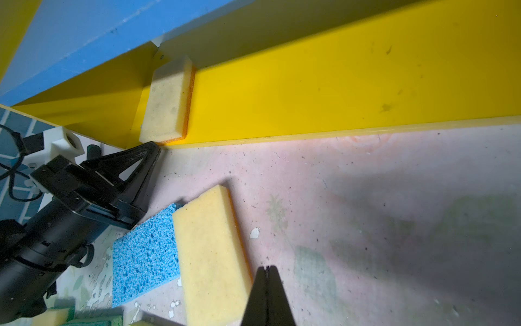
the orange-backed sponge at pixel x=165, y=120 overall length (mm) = 117
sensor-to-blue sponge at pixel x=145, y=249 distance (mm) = 225
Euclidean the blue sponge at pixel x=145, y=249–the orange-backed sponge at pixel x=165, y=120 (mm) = 154
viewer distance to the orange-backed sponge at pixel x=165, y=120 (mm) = 242
